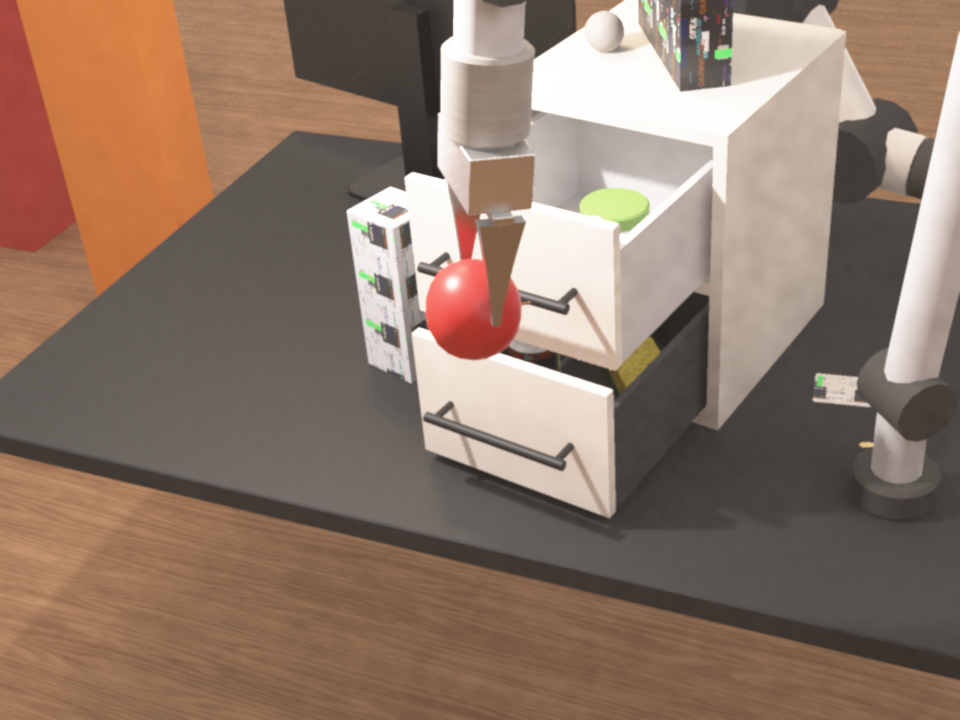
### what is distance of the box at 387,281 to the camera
Approximately 1.51 metres.

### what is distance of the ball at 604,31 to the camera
Approximately 1.43 metres.

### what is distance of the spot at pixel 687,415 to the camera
Approximately 1.44 metres.

